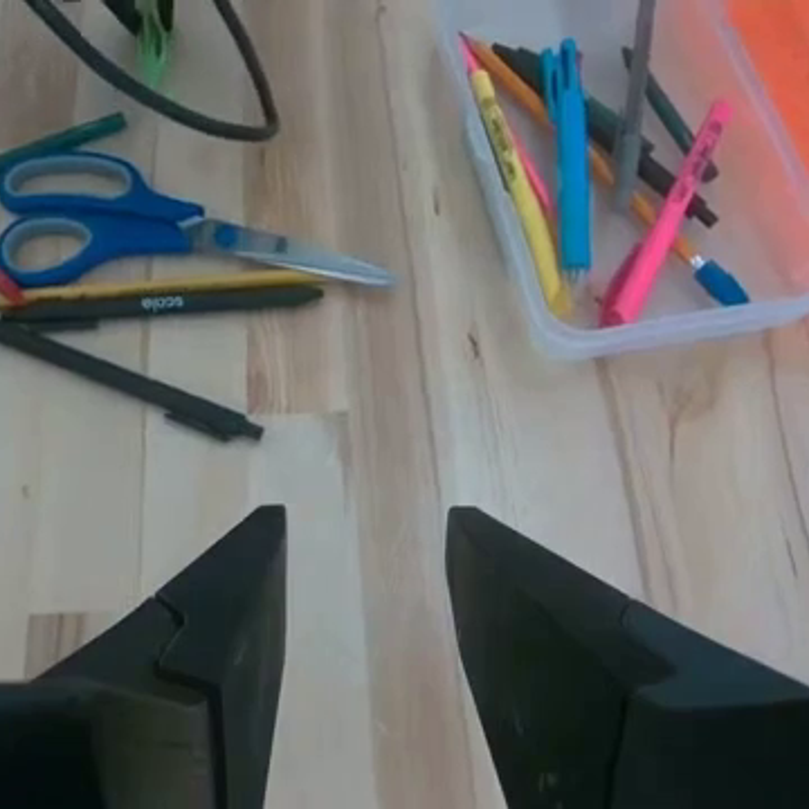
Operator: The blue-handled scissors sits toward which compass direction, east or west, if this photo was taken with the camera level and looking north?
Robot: west
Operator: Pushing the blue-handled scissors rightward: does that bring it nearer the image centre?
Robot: yes
